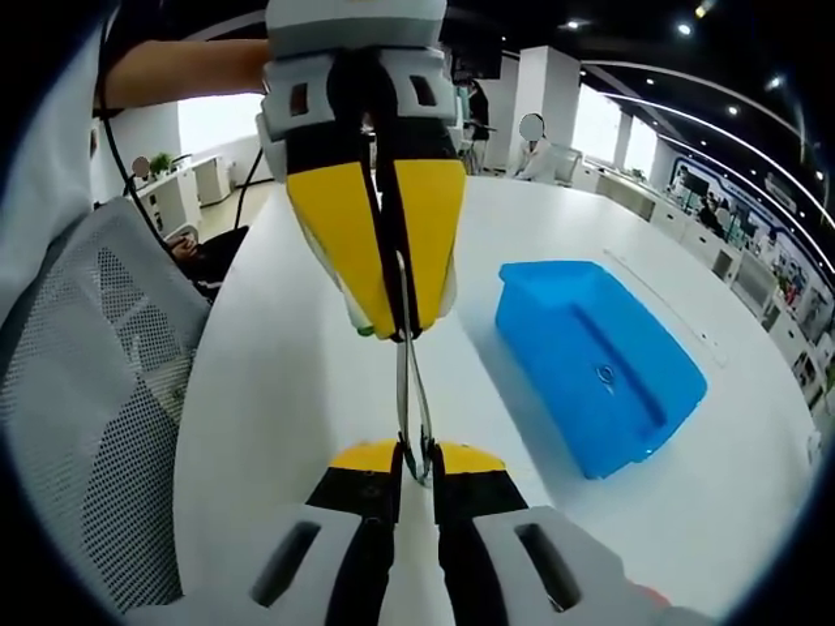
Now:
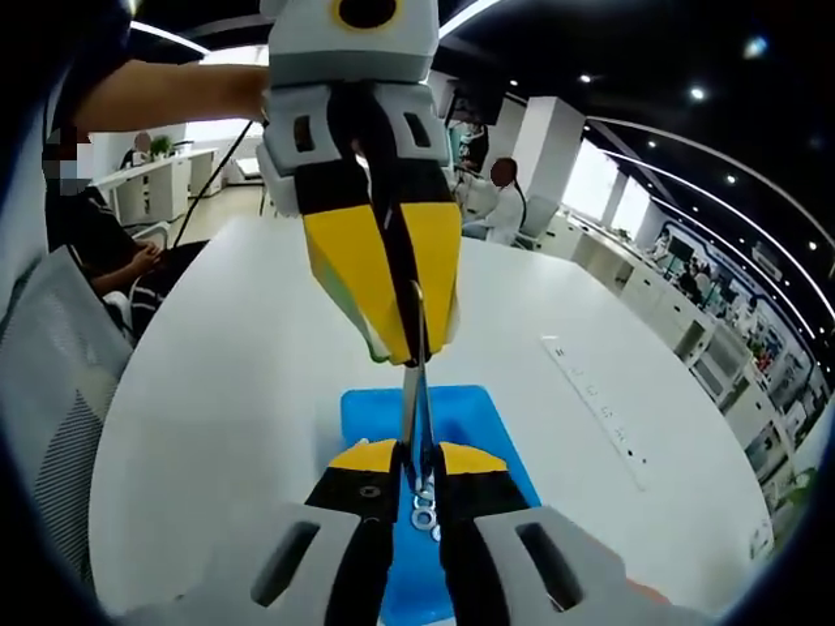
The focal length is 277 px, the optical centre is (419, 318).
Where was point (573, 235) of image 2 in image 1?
[590, 178]
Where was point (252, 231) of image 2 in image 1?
hidden
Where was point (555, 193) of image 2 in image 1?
[563, 140]
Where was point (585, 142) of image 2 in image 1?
[583, 87]
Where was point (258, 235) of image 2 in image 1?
hidden
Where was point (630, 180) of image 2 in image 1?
[635, 120]
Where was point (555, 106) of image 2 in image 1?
[548, 55]
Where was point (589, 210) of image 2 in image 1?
[599, 154]
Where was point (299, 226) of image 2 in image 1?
hidden
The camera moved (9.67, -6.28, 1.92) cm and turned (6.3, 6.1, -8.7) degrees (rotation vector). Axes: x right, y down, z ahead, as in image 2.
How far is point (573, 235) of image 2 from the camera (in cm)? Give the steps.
Same point in image 1: (590, 178)
Lens distortion: too large to triangulate
Depth ≈ 267.1 cm
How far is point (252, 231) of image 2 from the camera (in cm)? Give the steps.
Same point in image 1: hidden, so can't triangulate
Depth ≈ 49.5 cm
